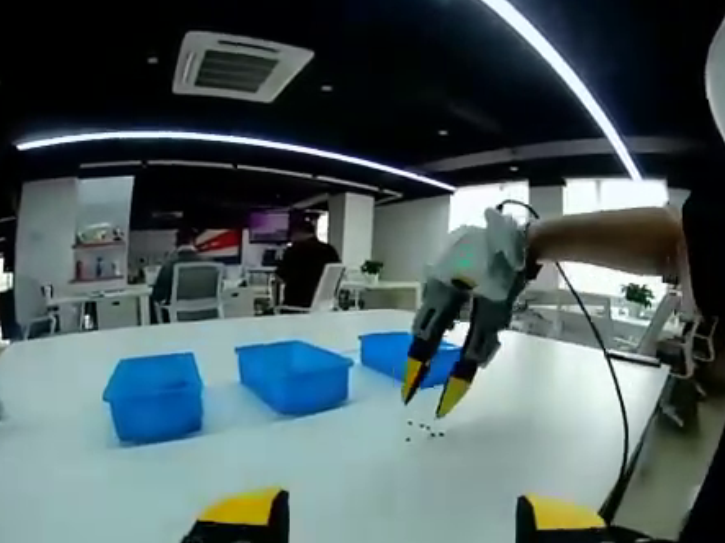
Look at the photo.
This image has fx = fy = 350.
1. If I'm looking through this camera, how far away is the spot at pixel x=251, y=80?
Looks like 228.1 centimeters.
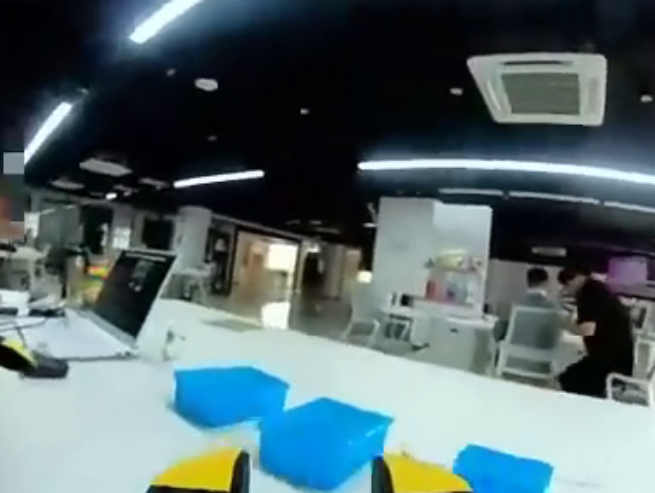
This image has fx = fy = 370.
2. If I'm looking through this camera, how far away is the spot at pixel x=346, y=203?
Looks like 441.2 centimeters.
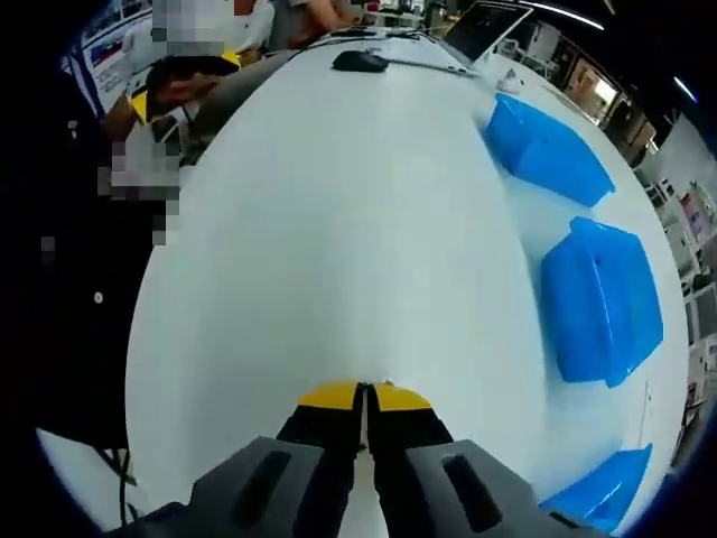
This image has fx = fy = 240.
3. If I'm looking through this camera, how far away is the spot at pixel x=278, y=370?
Looks like 12.5 centimeters.
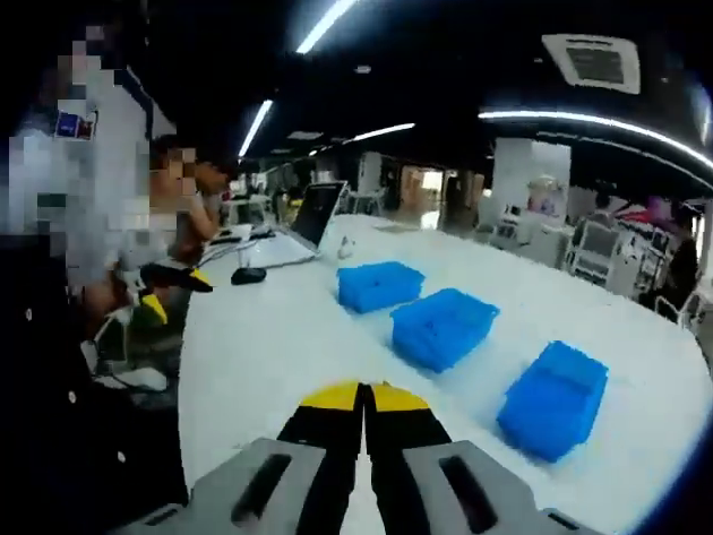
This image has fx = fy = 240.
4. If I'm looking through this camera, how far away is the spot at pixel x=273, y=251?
Looks like 83.4 centimeters.
